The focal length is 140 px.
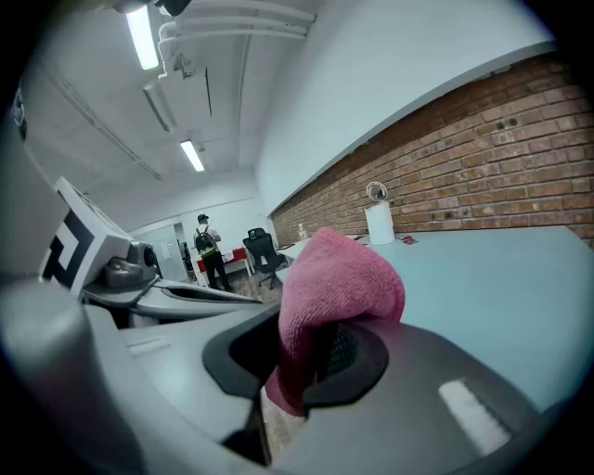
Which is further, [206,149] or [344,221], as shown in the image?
[206,149]

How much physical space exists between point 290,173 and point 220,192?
3062mm

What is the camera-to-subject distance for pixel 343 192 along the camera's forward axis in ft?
3.949

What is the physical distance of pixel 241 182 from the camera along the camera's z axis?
13.179 ft

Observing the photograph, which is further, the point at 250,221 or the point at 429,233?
the point at 250,221

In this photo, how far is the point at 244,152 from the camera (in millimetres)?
3276

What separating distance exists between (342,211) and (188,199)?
4.328m

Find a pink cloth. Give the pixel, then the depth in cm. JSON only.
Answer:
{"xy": [339, 278], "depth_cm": 7.5}

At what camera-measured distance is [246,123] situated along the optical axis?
2241 millimetres

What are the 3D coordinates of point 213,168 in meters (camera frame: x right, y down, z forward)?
(-2.634, -1.986, 3.600)

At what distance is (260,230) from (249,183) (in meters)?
2.568

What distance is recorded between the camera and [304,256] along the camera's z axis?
99 millimetres

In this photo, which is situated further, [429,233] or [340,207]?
[340,207]

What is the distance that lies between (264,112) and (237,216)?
289.8cm

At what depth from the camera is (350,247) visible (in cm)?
8.7

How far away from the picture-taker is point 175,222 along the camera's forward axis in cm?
328.6

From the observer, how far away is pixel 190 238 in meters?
3.485

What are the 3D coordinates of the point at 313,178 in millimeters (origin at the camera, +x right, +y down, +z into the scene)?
(145, -606, 1463)
